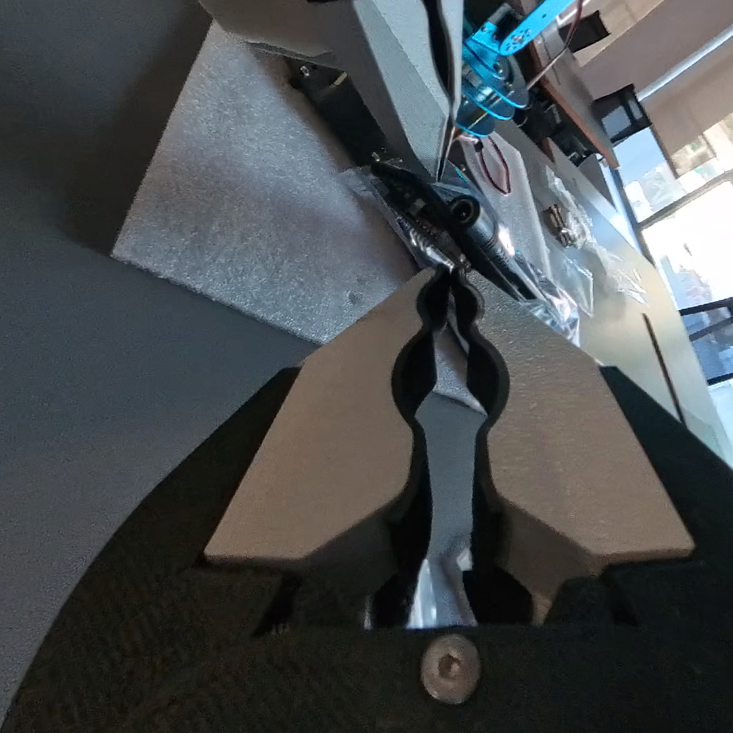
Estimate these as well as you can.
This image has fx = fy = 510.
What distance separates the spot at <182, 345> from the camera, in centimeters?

17.7 cm

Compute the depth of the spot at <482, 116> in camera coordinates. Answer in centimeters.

28.2 cm

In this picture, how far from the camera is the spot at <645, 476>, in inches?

2.7 in

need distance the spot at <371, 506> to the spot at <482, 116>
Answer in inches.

10.9 in

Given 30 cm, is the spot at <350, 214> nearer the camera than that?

Yes

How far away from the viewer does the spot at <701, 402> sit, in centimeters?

57.5 cm

